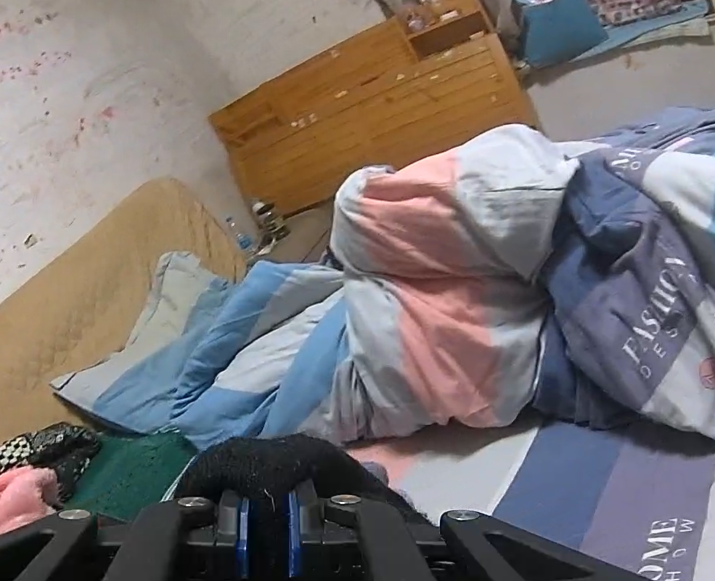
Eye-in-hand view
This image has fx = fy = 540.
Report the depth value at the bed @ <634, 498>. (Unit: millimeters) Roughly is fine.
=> ~539 mm.
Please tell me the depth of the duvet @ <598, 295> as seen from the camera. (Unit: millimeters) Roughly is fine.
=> ~616 mm.
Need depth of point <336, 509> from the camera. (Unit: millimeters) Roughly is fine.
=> ~95 mm.
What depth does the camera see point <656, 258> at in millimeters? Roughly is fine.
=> ~565 mm.
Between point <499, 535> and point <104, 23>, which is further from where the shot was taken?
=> Point <104, 23>.
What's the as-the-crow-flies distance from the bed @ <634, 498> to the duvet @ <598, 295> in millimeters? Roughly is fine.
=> ~244 mm.
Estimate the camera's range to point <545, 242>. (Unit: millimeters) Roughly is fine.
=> ~638 mm.
